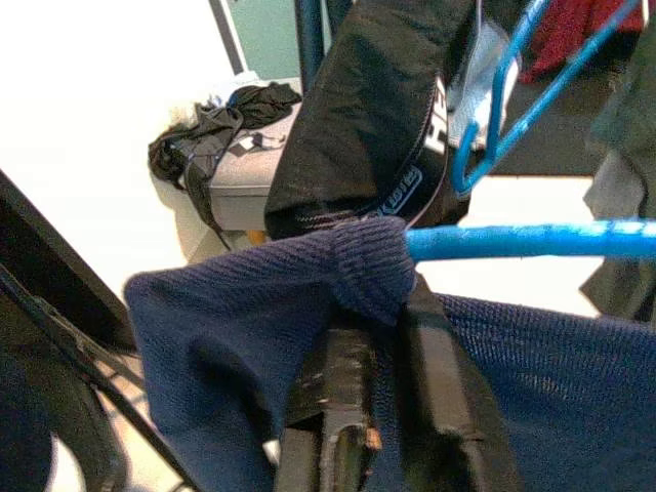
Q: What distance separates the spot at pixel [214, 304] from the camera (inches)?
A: Depth: 3.8 inches.
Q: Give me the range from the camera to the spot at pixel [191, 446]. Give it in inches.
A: The camera is 4.7 inches from the spot at pixel [191, 446].
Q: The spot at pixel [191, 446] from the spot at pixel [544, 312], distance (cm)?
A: approx 10.1 centimeters
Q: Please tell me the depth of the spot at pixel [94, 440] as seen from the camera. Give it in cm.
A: 51.4 centimeters, roughly.
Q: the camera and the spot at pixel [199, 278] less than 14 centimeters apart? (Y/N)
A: Y
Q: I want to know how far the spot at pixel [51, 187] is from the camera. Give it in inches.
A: Depth: 30.0 inches.
